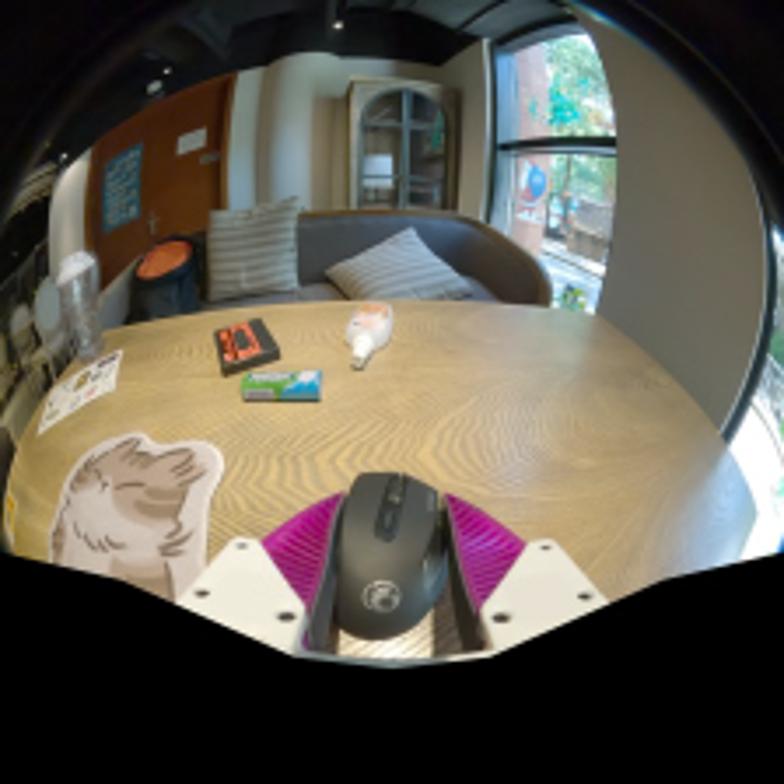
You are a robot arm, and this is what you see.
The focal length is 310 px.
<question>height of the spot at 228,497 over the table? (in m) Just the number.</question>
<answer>0.000</answer>
